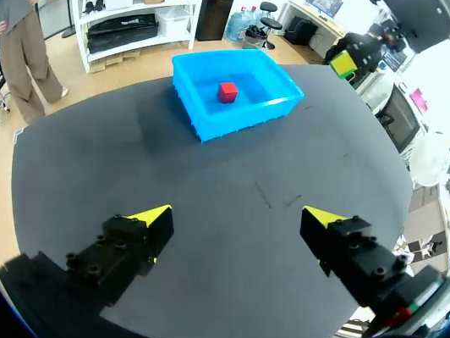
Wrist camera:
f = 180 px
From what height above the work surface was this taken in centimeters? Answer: 26.1 cm
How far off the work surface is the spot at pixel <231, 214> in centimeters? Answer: 0.0 cm
